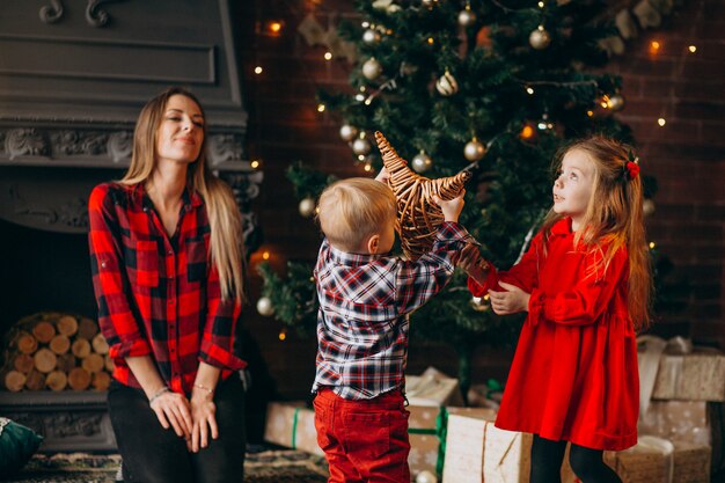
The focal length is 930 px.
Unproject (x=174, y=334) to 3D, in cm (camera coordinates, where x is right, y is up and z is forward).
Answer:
(-50, -25, 247)

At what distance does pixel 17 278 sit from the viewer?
3.67 metres

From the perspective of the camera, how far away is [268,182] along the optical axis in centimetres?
396

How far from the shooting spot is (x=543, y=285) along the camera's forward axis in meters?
2.28

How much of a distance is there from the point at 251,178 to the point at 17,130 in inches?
32.8

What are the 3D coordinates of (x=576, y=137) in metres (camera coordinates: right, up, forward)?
(0.75, 0.37, 3.27)

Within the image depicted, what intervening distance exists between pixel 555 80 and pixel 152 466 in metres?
1.93

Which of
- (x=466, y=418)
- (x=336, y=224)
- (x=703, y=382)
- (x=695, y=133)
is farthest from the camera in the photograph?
(x=695, y=133)

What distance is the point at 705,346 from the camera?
3877 millimetres

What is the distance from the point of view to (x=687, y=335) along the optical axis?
14.1ft

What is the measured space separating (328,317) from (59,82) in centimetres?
178

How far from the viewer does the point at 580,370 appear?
223 cm

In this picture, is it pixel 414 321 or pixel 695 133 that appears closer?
pixel 414 321

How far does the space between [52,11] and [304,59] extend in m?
1.09

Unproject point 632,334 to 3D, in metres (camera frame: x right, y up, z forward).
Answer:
(0.66, -0.23, 2.26)

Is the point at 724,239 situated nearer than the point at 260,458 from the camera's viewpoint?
No

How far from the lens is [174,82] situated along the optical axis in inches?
134

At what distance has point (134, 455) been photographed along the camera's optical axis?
7.57 ft

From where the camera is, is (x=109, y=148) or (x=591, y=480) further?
(x=109, y=148)

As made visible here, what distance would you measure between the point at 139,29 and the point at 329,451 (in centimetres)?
196

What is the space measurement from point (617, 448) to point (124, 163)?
1.99 m

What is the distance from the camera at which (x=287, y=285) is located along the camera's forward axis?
11.1 feet

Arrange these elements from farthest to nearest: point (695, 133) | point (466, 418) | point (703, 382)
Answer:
1. point (695, 133)
2. point (703, 382)
3. point (466, 418)
